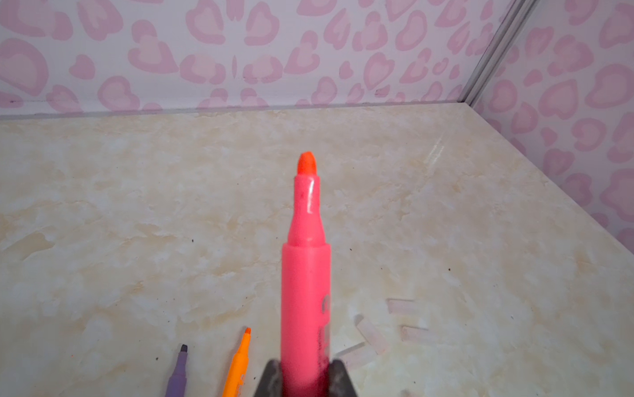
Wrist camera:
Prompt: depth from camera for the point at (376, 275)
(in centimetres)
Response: 37.9 centimetres or so.

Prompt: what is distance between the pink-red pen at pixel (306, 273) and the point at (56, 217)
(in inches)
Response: The distance is about 15.3 inches.

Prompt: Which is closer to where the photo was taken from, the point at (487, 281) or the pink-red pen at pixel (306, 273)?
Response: It looks like the pink-red pen at pixel (306, 273) is nearer.

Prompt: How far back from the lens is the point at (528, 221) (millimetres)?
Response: I'd estimate 519 millimetres.

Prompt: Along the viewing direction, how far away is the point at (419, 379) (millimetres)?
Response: I'd say 308 millimetres.

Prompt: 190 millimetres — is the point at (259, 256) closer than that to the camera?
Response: no

